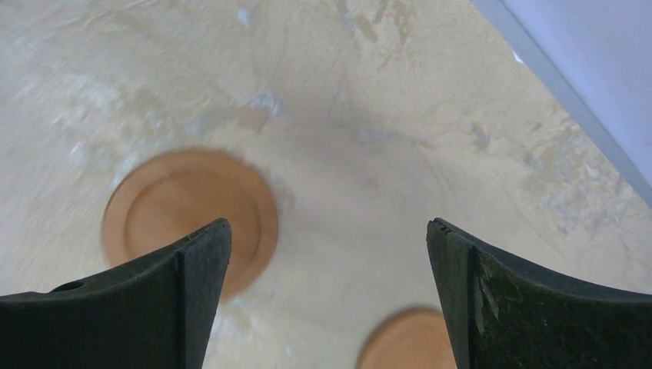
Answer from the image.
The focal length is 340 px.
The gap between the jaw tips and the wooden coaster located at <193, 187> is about 3.2in.
